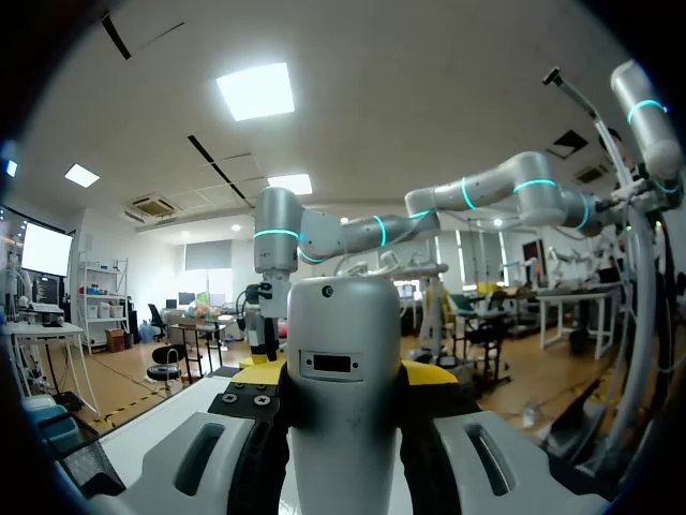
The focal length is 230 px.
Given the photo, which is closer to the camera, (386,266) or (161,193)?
(386,266)

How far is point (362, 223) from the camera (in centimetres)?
64.0

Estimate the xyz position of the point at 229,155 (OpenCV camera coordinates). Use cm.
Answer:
(-140.2, -130.4, 219.6)

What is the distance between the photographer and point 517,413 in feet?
3.532

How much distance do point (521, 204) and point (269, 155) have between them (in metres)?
2.651

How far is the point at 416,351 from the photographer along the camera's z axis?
2.185 m

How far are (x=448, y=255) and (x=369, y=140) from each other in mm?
3870

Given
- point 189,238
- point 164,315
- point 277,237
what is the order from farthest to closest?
point 189,238, point 164,315, point 277,237

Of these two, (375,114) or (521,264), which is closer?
(375,114)

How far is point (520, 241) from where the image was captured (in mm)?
4393

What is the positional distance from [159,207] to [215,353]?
2.753 m

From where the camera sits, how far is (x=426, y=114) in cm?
181.7

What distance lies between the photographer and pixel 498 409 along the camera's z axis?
1228 mm

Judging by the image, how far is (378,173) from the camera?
304.3cm

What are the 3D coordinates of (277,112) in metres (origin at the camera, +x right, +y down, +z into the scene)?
(-0.643, -1.381, 1.637)

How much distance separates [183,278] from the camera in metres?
4.456

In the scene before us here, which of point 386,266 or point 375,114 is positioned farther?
point 375,114

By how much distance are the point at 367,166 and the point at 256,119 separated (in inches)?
62.94

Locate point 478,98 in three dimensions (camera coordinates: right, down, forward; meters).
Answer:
(1.237, -1.588, 1.449)

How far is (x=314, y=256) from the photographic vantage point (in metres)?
0.534

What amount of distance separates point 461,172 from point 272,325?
3.425m

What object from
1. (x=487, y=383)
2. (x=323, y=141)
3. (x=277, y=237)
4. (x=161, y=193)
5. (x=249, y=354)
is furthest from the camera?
(x=249, y=354)

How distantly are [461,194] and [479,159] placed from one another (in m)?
2.750
